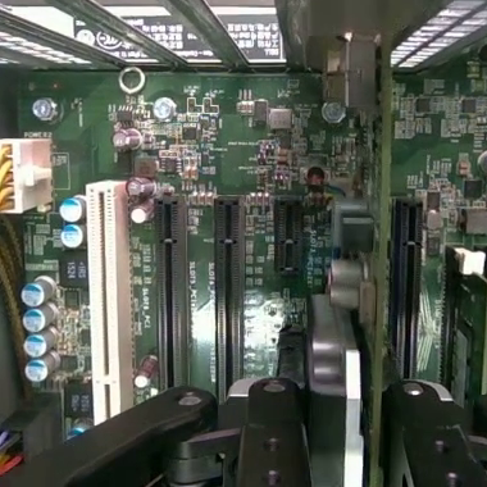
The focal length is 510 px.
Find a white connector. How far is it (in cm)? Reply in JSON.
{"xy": [31, 154], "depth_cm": 16.1}
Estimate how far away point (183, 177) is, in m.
0.176
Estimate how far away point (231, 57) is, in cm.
15.3
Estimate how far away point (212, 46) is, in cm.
13.7
